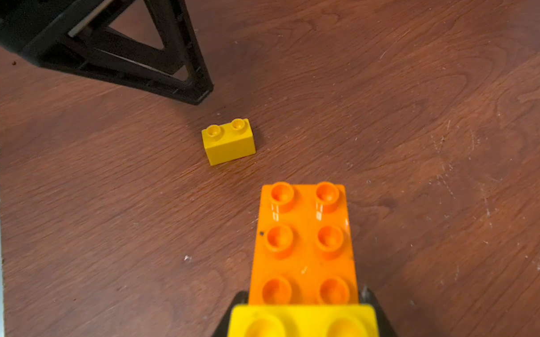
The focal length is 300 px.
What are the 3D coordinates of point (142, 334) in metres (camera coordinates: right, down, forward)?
(-0.058, 0.072, 0.157)

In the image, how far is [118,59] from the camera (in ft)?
0.54

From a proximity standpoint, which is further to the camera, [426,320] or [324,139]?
[324,139]

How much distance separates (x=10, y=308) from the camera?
0.559ft

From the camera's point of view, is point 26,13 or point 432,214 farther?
point 432,214

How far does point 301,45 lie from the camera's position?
0.26 m

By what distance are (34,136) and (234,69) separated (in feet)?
0.47

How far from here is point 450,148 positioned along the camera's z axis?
19.3 cm

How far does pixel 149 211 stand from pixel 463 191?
193 millimetres

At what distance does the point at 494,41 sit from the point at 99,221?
13.52 inches

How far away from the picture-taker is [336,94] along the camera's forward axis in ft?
0.74

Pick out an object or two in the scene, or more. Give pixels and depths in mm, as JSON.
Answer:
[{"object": "carrot", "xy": [303, 242], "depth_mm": 91}, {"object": "loose small yellow lego brick", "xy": [228, 141], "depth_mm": 191}]

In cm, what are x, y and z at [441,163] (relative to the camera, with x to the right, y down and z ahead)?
(11.6, -0.4, 18.9)

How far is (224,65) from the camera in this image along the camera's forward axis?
0.823ft

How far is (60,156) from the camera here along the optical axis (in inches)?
8.51

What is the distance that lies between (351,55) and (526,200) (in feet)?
0.53

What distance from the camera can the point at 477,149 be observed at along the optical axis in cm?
19.2

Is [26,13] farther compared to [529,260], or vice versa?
[529,260]
